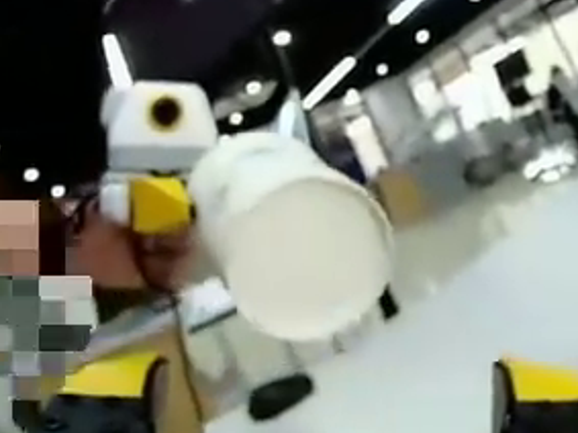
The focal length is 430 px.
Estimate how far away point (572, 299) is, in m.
0.435
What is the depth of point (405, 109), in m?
5.278
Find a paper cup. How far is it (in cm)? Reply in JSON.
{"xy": [295, 235], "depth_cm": 12.2}
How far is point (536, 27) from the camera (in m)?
4.708
